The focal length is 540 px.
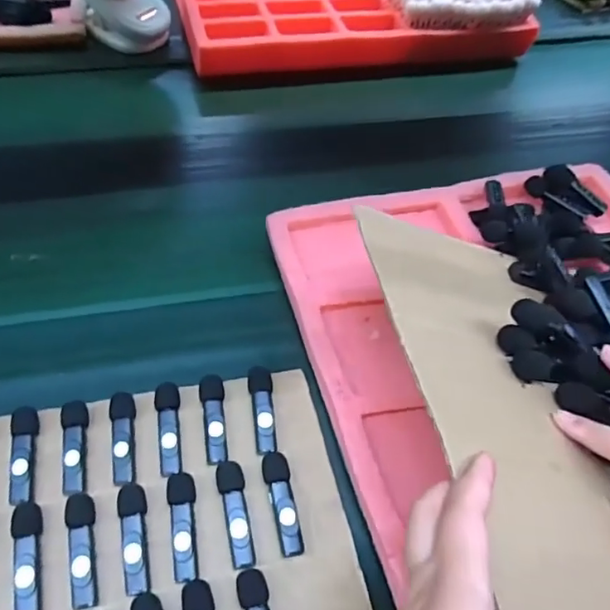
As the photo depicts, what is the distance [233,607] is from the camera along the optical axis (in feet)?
1.19

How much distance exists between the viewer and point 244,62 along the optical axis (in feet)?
2.21

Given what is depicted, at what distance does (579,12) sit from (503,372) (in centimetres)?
81.9

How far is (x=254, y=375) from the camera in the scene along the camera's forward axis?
0.43 meters

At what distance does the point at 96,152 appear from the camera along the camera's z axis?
0.73 metres

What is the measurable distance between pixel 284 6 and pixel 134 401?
585 mm

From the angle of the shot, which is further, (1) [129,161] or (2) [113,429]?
(1) [129,161]

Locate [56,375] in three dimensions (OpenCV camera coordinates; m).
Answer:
(-0.204, 0.058, 0.432)

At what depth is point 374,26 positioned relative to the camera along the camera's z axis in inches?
28.92

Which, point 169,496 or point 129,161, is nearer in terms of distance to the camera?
point 169,496

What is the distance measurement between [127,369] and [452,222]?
335 mm

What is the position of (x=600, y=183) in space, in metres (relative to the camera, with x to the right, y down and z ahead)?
(0.310, -0.132, 0.605)

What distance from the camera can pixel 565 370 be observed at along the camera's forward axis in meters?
0.37

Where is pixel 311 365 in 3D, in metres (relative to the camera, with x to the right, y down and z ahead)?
(0.003, 0.048, 0.453)

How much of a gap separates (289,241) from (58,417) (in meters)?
0.24

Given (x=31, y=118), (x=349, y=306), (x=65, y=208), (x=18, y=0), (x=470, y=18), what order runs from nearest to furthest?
(x=349, y=306) → (x=65, y=208) → (x=18, y=0) → (x=470, y=18) → (x=31, y=118)

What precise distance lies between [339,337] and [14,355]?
269mm

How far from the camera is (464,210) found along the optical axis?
21.70 inches

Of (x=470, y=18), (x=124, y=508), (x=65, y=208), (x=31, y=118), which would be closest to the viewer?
(x=124, y=508)

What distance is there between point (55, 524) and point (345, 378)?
0.760ft

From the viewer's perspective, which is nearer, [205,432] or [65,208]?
[205,432]

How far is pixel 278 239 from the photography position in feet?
1.64

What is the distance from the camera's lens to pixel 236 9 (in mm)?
695
